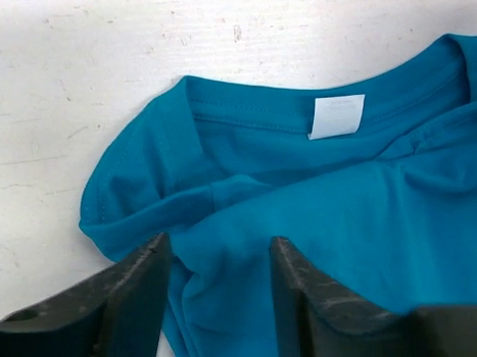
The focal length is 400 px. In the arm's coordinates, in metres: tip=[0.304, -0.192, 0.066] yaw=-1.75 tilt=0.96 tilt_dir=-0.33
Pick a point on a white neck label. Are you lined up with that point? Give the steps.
White neck label: at (335, 117)
Going straight down, the gripper lands at: (214, 243)
Offset right in the image ≈ 0.064 m
Offset up in the image ≈ 0.061 m
Image right, in the arm's axes = (cos(yaw), sin(yaw)) = (cos(-1.75), sin(-1.75)) = (-0.178, -0.984)
Image up, in the arm's axes = (-sin(yaw), cos(yaw)) = (0.984, -0.178)
Move = offset right · image right + offset up · image up = 0.064 · (-0.178, -0.984) + 0.061 · (0.984, -0.178) = (0.049, -0.074) m
New position = tip + move = (0.304, -0.192) + (0.049, -0.074) = (0.353, -0.266) m
Distance to move = √(0.049² + (-0.074)²) = 0.089 m
Lined up (within 0.02 m)? 0.089 ≥ 0.02, so no
